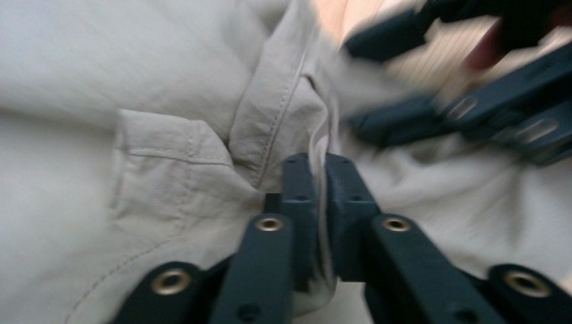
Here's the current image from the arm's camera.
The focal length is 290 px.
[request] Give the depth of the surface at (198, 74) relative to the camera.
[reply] 133 mm
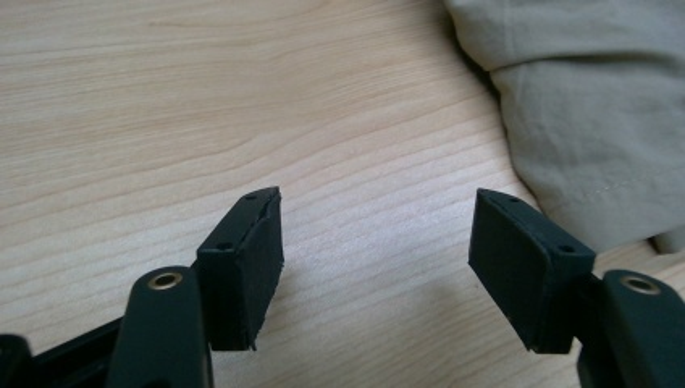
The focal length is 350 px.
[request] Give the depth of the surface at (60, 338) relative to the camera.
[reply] 100 mm
